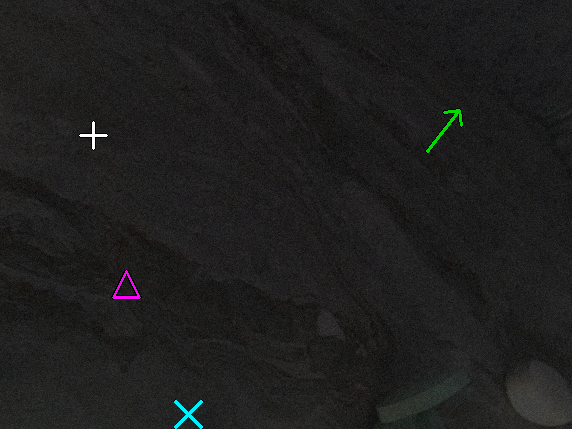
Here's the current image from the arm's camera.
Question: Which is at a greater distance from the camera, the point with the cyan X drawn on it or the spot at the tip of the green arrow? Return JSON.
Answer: {"estimate": "spot at the tip of the green arrow"}

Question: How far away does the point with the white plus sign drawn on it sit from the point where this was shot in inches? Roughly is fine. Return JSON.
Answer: {"estimate_in": 11}

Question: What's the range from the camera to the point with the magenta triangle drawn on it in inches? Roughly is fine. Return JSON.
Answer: {"estimate_in": 10}

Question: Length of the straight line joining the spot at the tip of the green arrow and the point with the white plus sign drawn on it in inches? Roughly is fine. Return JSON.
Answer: {"estimate_in": 19}

